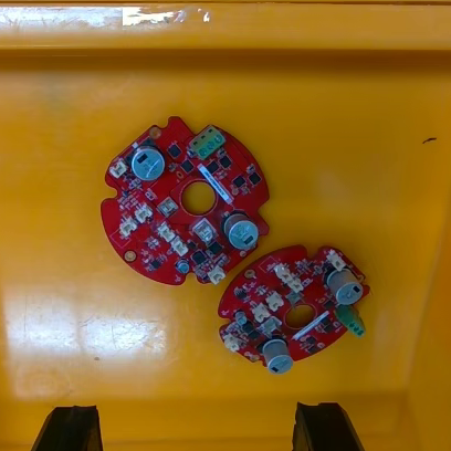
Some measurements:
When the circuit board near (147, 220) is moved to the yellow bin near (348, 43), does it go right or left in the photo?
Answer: right
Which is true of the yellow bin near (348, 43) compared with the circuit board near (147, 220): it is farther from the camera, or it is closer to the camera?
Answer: closer
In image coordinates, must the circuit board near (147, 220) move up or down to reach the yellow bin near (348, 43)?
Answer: up
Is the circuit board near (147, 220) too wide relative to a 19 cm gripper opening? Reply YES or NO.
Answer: NO
